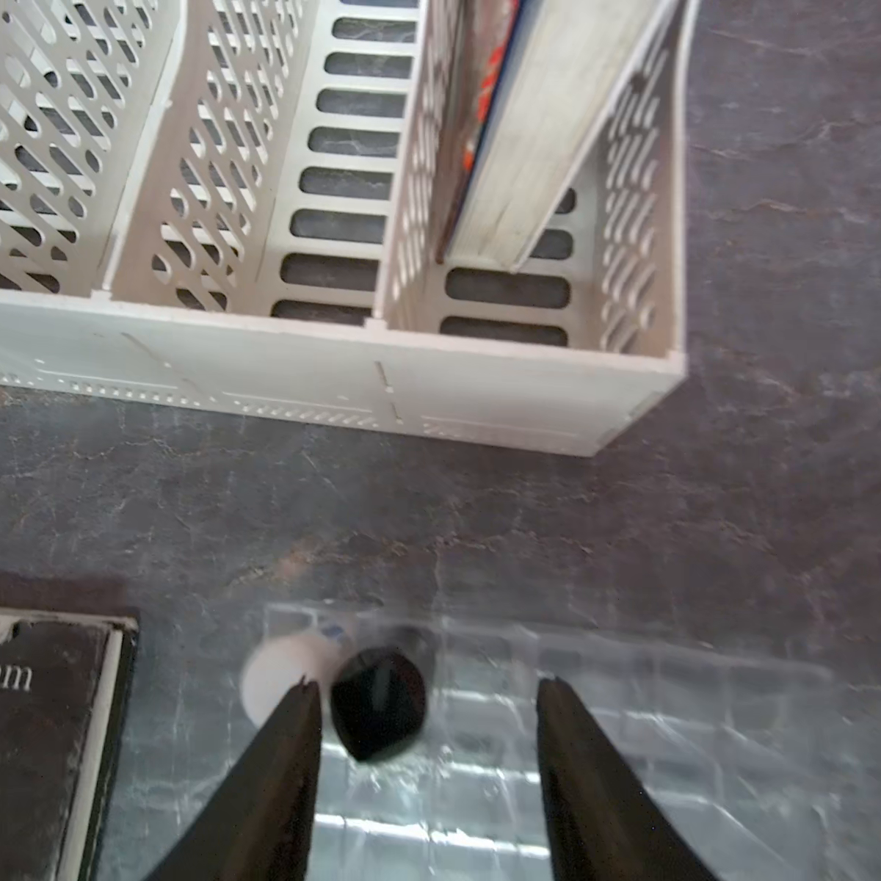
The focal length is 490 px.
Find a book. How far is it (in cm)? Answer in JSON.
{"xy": [580, 44], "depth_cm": 13.3}
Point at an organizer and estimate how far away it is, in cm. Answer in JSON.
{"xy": [95, 197], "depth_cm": 23.5}
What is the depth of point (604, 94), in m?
0.14
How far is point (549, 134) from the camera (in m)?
0.16
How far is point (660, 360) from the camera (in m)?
0.13
